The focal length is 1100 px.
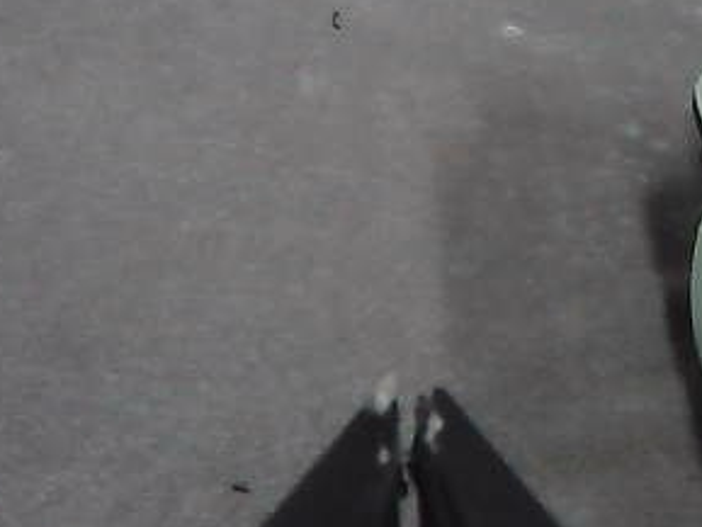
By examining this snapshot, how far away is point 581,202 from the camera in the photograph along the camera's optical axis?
0.364 m

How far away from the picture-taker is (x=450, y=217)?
351 millimetres

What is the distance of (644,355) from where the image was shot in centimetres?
30.9

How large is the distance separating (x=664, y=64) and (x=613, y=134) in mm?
69

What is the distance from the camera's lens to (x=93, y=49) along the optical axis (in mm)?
411

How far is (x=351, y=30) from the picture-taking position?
44.5 centimetres

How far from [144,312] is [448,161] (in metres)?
0.124

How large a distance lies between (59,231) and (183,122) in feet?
0.230

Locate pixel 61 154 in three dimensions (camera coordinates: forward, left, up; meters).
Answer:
(0.357, 0.092, 0.035)

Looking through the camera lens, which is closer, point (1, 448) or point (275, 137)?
point (1, 448)

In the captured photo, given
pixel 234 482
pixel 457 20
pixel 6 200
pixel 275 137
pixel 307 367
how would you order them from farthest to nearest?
pixel 457 20, pixel 275 137, pixel 6 200, pixel 307 367, pixel 234 482

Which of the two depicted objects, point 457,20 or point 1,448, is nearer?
point 1,448

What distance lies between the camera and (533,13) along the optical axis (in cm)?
47.5

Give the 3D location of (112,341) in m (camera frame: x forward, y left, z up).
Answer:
(0.295, 0.062, -0.020)

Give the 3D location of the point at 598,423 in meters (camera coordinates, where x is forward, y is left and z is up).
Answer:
(0.287, -0.064, -0.041)

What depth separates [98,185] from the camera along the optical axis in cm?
34.6

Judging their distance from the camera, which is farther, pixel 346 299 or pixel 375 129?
pixel 375 129

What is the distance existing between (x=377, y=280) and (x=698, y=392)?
0.310 ft

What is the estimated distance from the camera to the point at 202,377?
287mm

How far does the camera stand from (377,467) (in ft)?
0.335

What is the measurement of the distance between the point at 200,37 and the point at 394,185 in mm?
116

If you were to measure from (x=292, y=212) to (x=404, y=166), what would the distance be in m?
0.048

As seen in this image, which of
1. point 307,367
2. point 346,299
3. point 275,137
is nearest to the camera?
point 307,367
